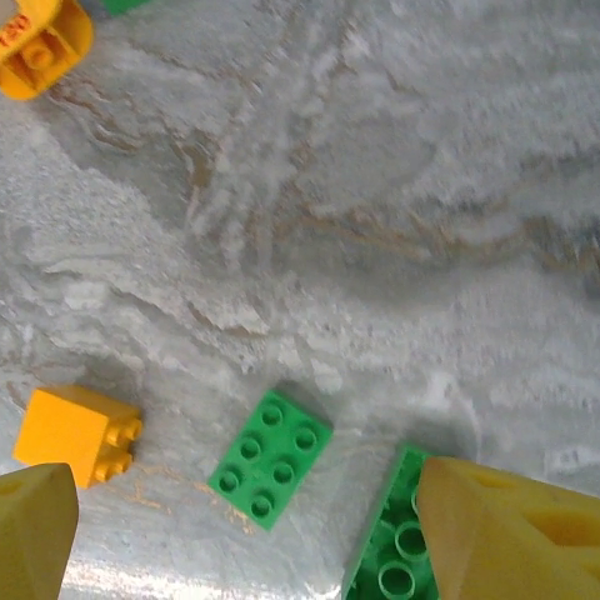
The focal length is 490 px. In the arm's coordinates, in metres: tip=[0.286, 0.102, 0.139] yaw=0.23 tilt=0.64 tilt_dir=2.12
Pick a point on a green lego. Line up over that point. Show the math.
Green lego: at (281, 440)
Going straight down, the gripper lands at: (308, 430)
Error right in the picture ≈ -0.011 m
Error up in the picture ≈ -0.005 m
Picture right, in the arm's axes = (cos(yaw), sin(yaw)) = (cos(0.23), sin(0.23)) = (0.974, 0.228)
Picture up, in the arm's axes = (-sin(yaw), cos(yaw)) = (-0.228, 0.974)
Move = error right × picture right + error up × picture up = -0.011 × (0.974, 0.228) + (-0.005) × (-0.228, 0.974) = (-0.010, -0.007) m
New position = tip + move = (0.286, 0.102) + (-0.010, -0.007) = (0.276, 0.095) m
Distance to move = √((-0.010)² + (-0.007)²) = 0.012 m
Already lined up (within 0.02 m)? 0.012 < 0.02, so yes
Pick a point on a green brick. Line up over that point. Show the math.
Green brick: at (389, 569)
Going straight down, the gripper lands at: (308, 430)
Error right in the picture ≈ 0.028 m
Error up in the picture ≈ -0.053 m
Picture right, in the arm's axes = (cos(yaw), sin(yaw)) = (cos(0.23), sin(0.23)) = (0.974, 0.228)
Picture up, in the arm's axes = (-sin(yaw), cos(yaw)) = (-0.228, 0.974)
Move = error right × picture right + error up × picture up = 0.028 × (0.974, 0.228) + (-0.053) × (-0.228, 0.974) = (0.039, -0.045) m
New position = tip + move = (0.286, 0.102) + (0.039, -0.045) = (0.325, 0.057) m
Distance to move = √(0.039² + (-0.045)²) = 0.060 m
Already lined up (within 0.02 m)? 0.060 ≥ 0.02, so no
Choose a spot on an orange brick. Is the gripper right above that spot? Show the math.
Orange brick: at (75, 425)
Going straight down, the gripper lands at: (308, 430)
Error right in the picture ≈ -0.096 m
Error up in the picture ≈ 0.003 m
Picture right, in the arm's axes = (cos(yaw), sin(yaw)) = (cos(0.23), sin(0.23)) = (0.974, 0.228)
Picture up, in the arm's axes = (-sin(yaw), cos(yaw)) = (-0.228, 0.974)
Move = error right × picture right + error up × picture up = -0.096 × (0.974, 0.228) + 0.003 × (-0.228, 0.974) = (-0.094, -0.019) m
New position = tip + move = (0.286, 0.102) + (-0.094, -0.019) = (0.192, 0.083) m
Distance to move = √((-0.094)² + (-0.019)²) = 0.096 m
Lined up (within 0.02 m)? 0.096 ≥ 0.02, so no
